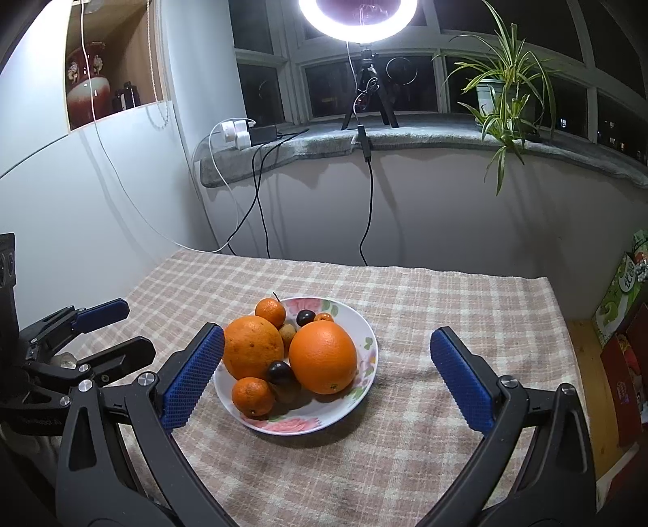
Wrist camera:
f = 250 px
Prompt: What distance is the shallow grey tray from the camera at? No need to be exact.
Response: I can't spot any shallow grey tray.

